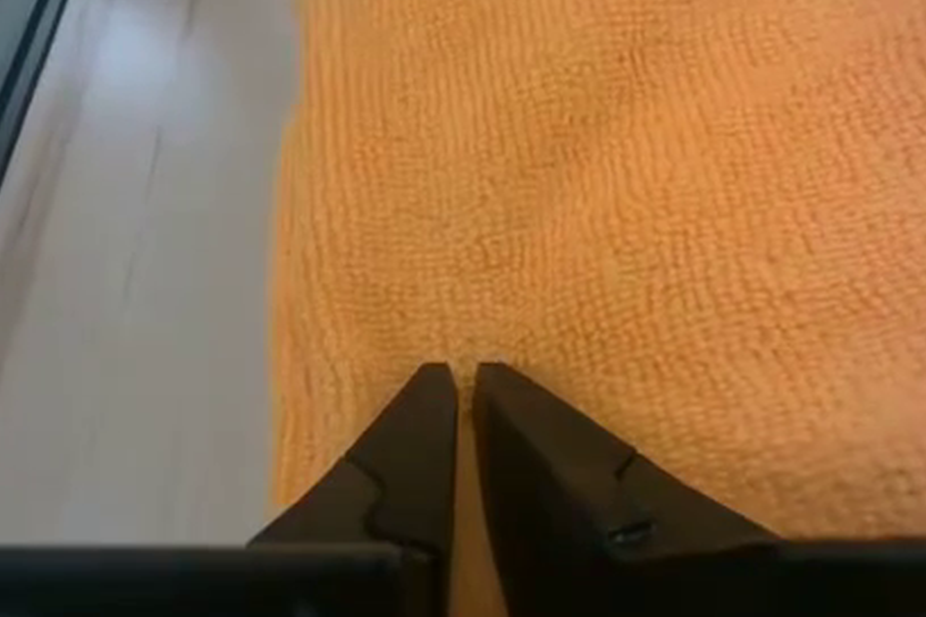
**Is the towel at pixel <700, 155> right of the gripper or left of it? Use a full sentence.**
Measured against the claw, the towel at pixel <700, 155> lies right.

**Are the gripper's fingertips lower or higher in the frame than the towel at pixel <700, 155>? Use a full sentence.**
In the frame, the gripper's fingertips appear lower than the towel at pixel <700, 155>.

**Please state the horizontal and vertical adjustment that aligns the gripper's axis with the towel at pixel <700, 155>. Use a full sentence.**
In the gripper's own frame, pointing the fingers straight at the towel at pixel <700, 155> calls for a shift of 3.5 cm right and 3.2 cm up.

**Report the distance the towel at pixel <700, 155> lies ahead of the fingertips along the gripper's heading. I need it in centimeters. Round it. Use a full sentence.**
Along the tool axis, the towel at pixel <700, 155> sits beyond the tool tip by 1 centimeter.

